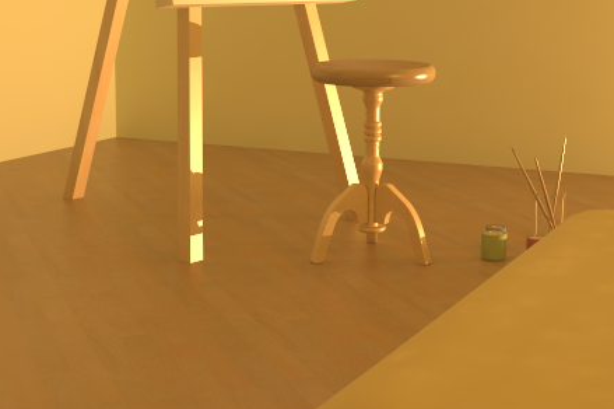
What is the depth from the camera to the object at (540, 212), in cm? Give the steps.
Opposite edges: (566, 193), (529, 242)
Physical size across the line of sight ≈ 18.2 cm
Size in pixels = √((566 − 529)² + (242 − 193)²) = 61 px
Focal length ≈ 1240 px
Depth = focal length × physical size ÷ size in pixels = 1240 × 18.2 ÷ 61 = 370.0 cm
